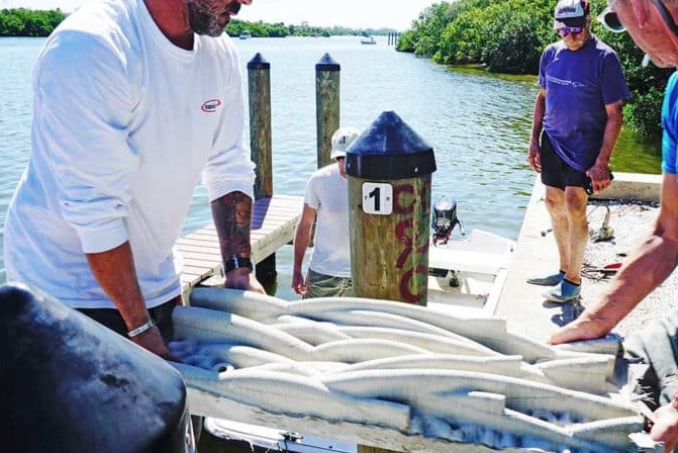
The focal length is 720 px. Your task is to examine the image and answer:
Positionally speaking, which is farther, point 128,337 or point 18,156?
point 18,156

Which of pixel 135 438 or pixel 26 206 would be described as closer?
pixel 135 438

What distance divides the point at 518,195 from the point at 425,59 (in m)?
58.3

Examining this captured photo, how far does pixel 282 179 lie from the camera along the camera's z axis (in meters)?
16.2

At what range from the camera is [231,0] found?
240cm

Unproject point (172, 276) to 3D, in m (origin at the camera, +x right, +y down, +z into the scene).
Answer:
(-0.61, 0.18, 2.68)

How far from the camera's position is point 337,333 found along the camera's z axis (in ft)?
7.34

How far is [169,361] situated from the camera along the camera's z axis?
2.18m

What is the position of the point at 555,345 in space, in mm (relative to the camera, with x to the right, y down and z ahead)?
(723, 397, 2366)

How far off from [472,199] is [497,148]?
5580 millimetres

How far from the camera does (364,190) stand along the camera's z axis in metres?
2.44

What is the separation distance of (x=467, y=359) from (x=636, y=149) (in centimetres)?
2034

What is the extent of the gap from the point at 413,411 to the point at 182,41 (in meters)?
1.43

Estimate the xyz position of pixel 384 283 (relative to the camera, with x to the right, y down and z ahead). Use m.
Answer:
(0.16, 0.20, 2.56)

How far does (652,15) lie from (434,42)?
2903 inches

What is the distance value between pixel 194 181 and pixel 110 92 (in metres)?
0.55

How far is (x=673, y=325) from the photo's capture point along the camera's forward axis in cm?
236

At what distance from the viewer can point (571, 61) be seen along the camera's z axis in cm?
559

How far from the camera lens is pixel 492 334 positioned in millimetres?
2238

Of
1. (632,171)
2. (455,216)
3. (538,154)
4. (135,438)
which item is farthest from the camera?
(632,171)

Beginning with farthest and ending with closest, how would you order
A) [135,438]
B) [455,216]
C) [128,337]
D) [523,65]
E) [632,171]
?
1. [523,65]
2. [632,171]
3. [455,216]
4. [128,337]
5. [135,438]

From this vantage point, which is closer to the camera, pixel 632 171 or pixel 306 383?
pixel 306 383

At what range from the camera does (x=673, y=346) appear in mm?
2308
